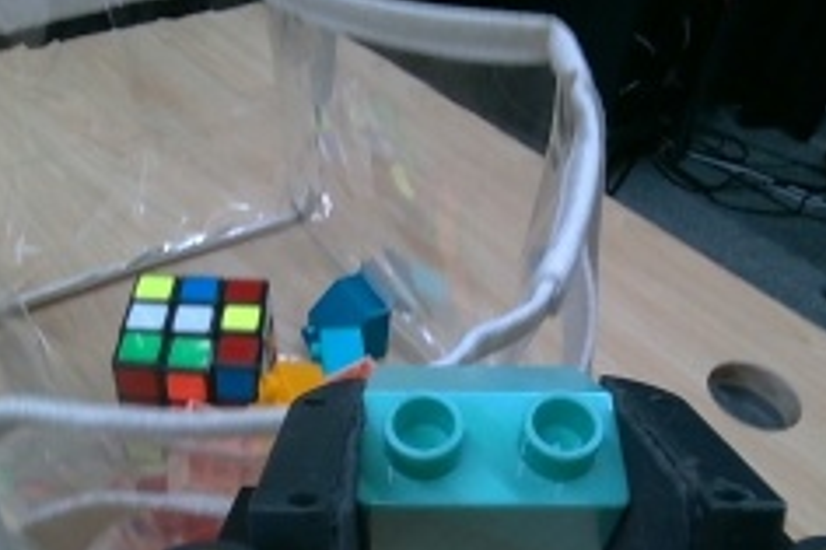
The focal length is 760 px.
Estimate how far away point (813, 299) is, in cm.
160.1
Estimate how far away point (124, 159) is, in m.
0.474
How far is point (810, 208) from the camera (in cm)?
185.9
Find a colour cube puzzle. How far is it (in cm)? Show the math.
Position in the image: (194, 355)
Opposite edges: (120, 339), (267, 339)
Size in the image = 267 − 120 = 147 px
Physical size ≈ 5.6 cm
Depth = focal length × physical size ÷ size in the image = 760 × 5.6 ÷ 147 = 29.0 cm
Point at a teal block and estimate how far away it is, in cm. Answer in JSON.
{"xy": [495, 495], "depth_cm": 8.8}
